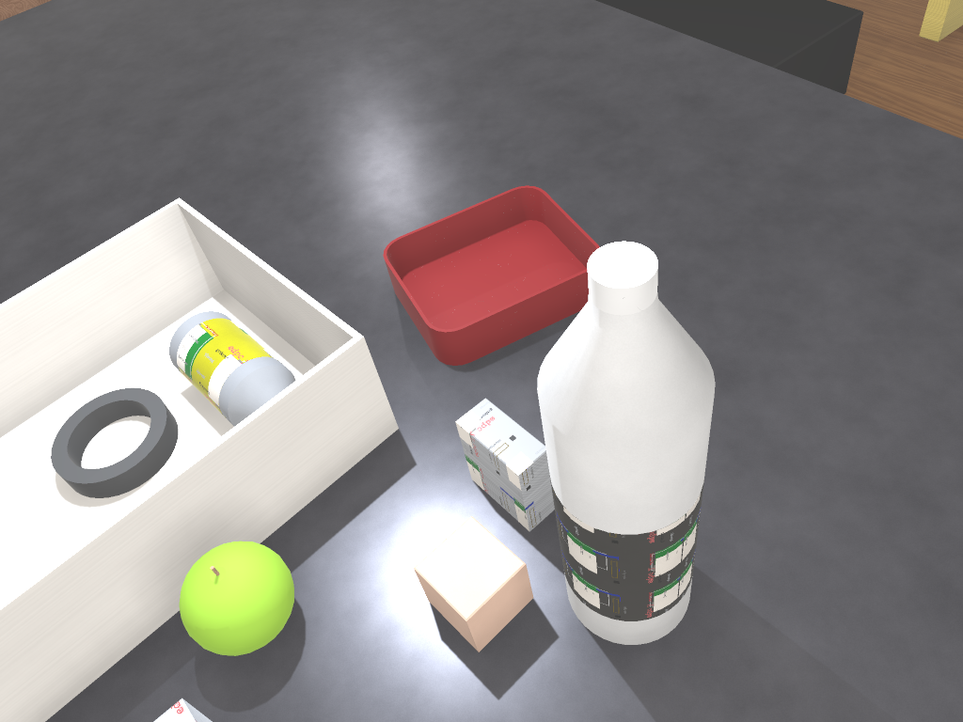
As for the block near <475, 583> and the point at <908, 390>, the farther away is the point at <908, 390>.
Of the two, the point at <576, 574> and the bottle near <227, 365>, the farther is the bottle near <227, 365>.
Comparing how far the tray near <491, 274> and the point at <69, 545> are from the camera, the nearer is the point at <69, 545>.
